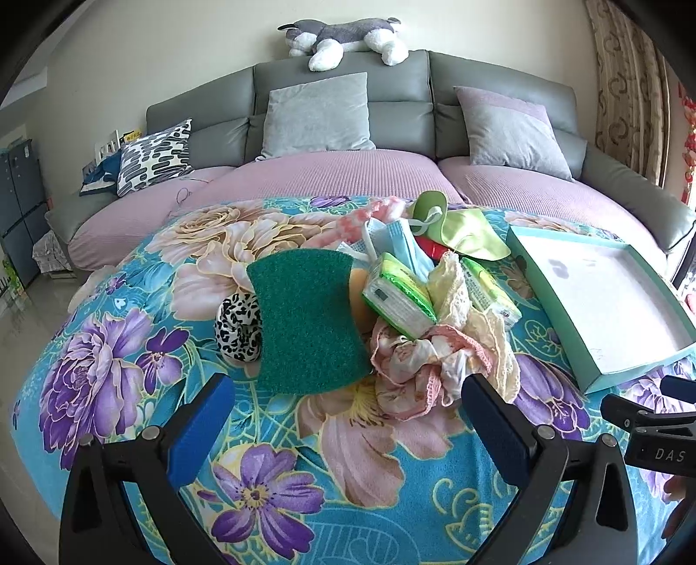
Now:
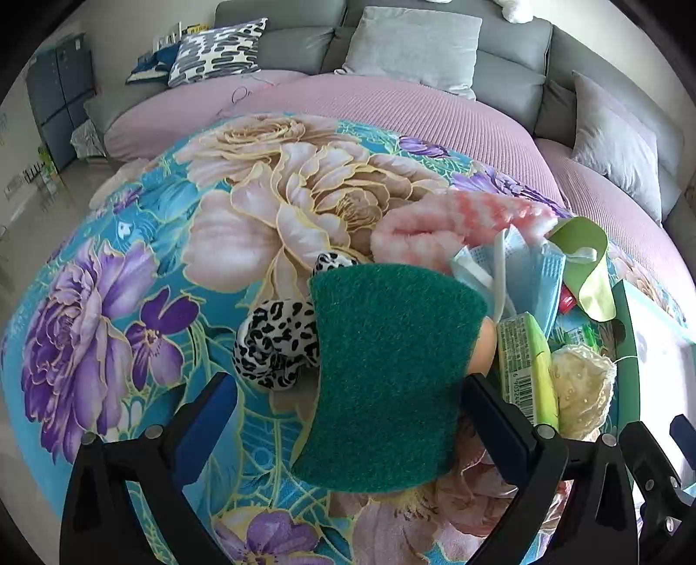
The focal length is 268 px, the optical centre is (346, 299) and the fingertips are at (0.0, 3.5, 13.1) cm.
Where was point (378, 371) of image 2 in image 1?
[291, 303]
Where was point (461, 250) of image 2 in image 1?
[341, 245]
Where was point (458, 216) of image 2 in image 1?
[341, 228]
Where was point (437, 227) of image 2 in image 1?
[331, 241]
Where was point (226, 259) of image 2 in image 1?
[202, 302]
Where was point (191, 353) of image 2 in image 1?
[187, 359]
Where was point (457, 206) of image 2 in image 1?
[340, 223]
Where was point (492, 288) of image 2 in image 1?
[369, 260]
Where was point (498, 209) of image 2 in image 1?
[362, 212]
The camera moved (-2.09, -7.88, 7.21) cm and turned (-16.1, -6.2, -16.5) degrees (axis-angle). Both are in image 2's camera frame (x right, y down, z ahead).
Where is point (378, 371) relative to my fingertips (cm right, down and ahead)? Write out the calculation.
Same point in image 1: (291, 303)
Lens distortion: small
With the camera's turn undone = (291, 303) rotated by (16.1, 6.2, 16.5) degrees = (331, 215)
Disparity in y = 215 - 371 = -156 px
Pixels from centre = 215 - 299 = -84 px
Depth = (focal length * move down - pixels from centre * move ahead) / disparity = (268 * (-7.88) - (-84) * 7.21) / (-156) = (-2111.84 - (-605.64)) / (-156) = -1506.2 / (-156) = 9.7 cm
Right of the camera = (x - centre x) * depth / focal length = (378 - 346) * 9.7 / 268 = 1.2 cm
Down from the camera = (y - centre y) * depth / focal length = (371 - 299) * 9.7 / 268 = 2.6 cm
From the fingertips = (right, down, depth) - fingertips = (1.2, 2.6, 9.7) - (0.0, 3.5, 13.1) = (1.2, -0.9, -3.4) cm
Between the fingers? maybe
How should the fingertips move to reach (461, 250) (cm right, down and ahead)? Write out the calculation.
Same point in image 1: (341, 245)
Lens distortion: small
With the camera's turn undone = (341, 245) rotated by (16.1, 6.2, 16.5) degrees = (400, 165)
Disparity in y = 165 - 250 = -85 px
Pixels from centre = 165 - 299 = -134 px
Depth = (focal length * move down - pixels from centre * move ahead) / disparity = (268 * (-7.88) - (-134) * 7.21) / (-85) = (-2111.84 - (-966.14)) / (-85) = -1145.7 / (-85) = 13.5 cm
Right of the camera ≈ 6.2 cm
Down from the camera ≈ -2.6 cm
From the fingertips = (right, down, depth) - fingertips = (6.2, -2.6, 13.5) - (0.0, 3.5, 13.1) = (6.2, -6.1, 0.4) cm
Between the fingers? no
